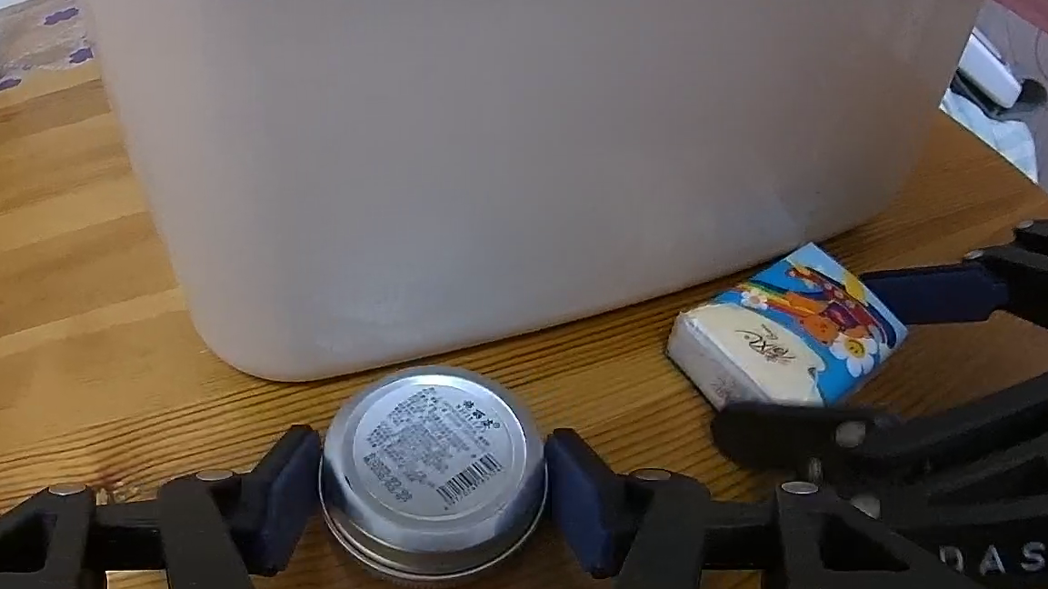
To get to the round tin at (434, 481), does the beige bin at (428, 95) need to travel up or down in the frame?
Down.
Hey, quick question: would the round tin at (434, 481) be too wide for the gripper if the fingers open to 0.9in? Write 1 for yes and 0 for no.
1
